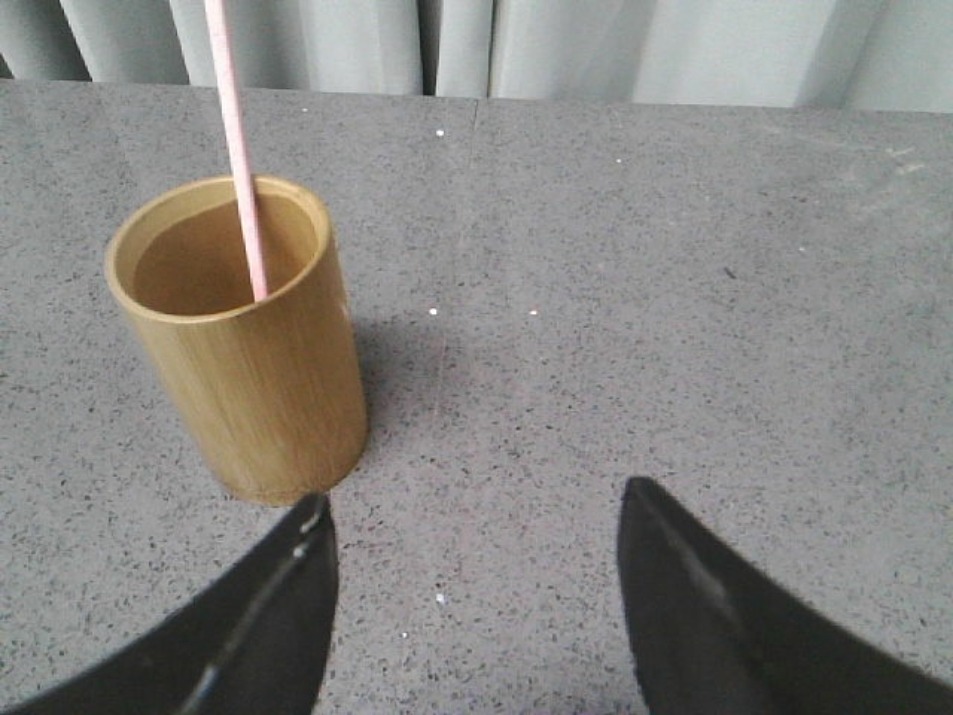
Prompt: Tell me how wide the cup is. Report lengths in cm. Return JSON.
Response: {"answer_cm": 7.5}

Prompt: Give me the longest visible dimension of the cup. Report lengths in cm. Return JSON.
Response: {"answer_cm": 14.5}

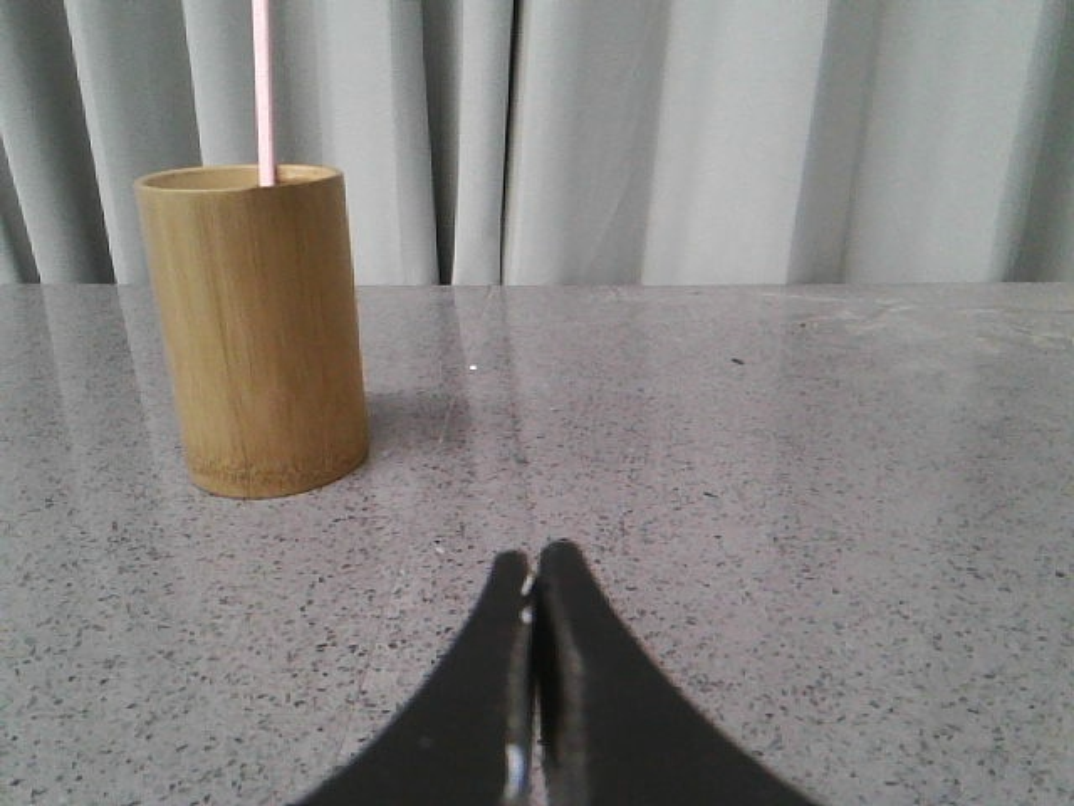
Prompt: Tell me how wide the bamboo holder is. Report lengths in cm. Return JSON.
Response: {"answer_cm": 7.4}

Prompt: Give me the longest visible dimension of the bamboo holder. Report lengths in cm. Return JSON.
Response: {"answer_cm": 14.7}

